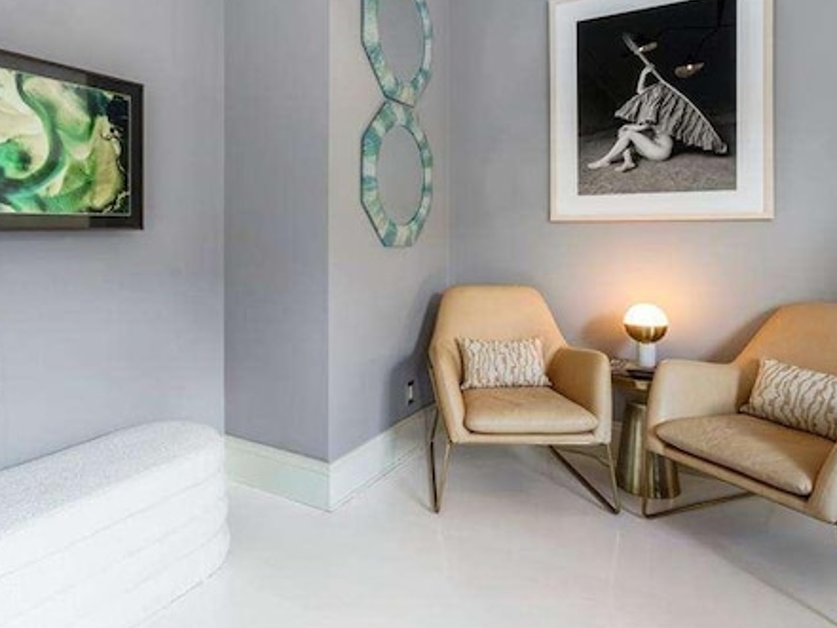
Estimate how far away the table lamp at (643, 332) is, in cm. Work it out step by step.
Endpoints: (631, 305), (653, 369)
Physical span ≈ 31.6 cm
Apparent span = √((653 - 631)² + (369 - 305)²) = 68 px
Focal length ≈ 530 px
Depth = focal length · physical span / apparent span = 530 · 31.6 / 68 = 246.3 cm
